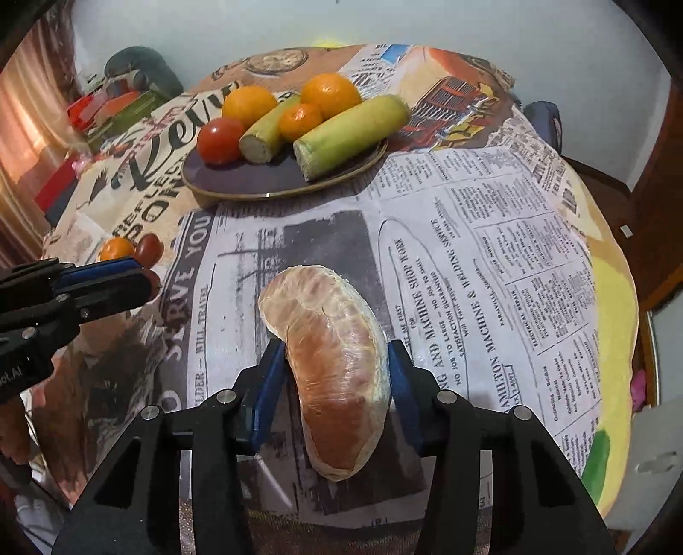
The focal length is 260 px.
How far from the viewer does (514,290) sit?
0.420ft

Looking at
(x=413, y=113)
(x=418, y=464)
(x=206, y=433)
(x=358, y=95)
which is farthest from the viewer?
(x=413, y=113)

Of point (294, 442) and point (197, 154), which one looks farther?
point (197, 154)

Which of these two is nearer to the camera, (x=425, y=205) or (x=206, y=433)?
(x=206, y=433)

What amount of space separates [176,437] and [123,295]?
0.071m

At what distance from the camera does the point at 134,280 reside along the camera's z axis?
9.7cm

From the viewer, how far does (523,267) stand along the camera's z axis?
13.6 cm

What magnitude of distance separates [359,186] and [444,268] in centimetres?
8.9

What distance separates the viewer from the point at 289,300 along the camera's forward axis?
4.95 inches

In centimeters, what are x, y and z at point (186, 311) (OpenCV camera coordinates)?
(-8.8, 1.8, 14.0)

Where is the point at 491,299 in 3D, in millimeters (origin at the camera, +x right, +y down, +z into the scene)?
(87, 9, 128)

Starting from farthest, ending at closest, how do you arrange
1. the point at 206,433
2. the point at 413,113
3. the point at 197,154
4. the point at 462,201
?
the point at 413,113
the point at 197,154
the point at 462,201
the point at 206,433

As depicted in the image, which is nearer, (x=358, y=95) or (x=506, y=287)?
(x=506, y=287)

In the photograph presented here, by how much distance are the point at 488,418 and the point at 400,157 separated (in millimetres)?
201

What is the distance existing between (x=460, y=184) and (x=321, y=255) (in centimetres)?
12.2

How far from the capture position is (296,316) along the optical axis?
12.0 centimetres

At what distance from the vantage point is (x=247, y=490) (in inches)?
3.55

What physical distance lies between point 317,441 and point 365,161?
0.187 metres

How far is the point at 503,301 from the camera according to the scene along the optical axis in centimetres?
12.6

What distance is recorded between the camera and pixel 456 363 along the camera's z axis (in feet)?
0.375

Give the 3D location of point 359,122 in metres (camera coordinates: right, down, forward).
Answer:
(0.020, -0.124, 0.177)

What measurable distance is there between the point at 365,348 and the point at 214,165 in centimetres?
21.8

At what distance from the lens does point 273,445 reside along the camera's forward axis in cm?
10.4
